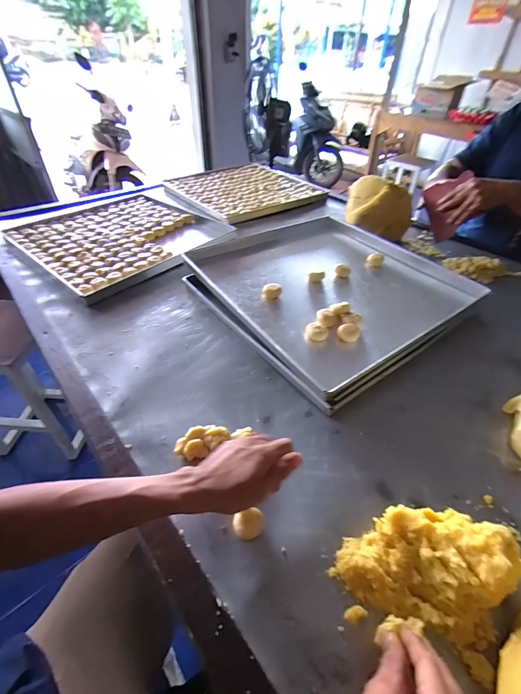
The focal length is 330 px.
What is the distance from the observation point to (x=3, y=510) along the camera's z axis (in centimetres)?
31.5

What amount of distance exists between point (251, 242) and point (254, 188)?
1.975ft

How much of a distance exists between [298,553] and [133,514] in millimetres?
199

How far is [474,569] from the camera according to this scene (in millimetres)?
312

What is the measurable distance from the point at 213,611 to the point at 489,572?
0.271m

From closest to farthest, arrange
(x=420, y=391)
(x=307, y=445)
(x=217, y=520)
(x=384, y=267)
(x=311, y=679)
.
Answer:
(x=311, y=679) → (x=217, y=520) → (x=307, y=445) → (x=420, y=391) → (x=384, y=267)

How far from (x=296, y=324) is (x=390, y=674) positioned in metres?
0.496

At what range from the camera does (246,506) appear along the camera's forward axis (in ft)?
1.177

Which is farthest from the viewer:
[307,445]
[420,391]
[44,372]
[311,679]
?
[44,372]

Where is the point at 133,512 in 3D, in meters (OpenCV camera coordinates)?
(-0.135, 0.175, 0.345)

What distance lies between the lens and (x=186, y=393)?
575mm

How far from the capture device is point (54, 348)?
0.644 m

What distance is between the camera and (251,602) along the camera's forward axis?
0.356m

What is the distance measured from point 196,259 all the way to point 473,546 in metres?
0.752

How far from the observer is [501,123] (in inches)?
41.00

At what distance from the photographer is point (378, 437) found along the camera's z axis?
51.1 centimetres

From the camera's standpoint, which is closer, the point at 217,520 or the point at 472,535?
the point at 472,535

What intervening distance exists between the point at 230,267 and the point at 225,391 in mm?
389

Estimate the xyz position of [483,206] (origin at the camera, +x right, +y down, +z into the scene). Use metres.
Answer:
(0.584, -0.368, 0.853)

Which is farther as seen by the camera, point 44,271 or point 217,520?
point 44,271

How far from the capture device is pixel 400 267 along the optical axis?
831 millimetres

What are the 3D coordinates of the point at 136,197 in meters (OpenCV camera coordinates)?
(-0.467, -0.562, 1.226)

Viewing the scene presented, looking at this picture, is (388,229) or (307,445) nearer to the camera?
(307,445)
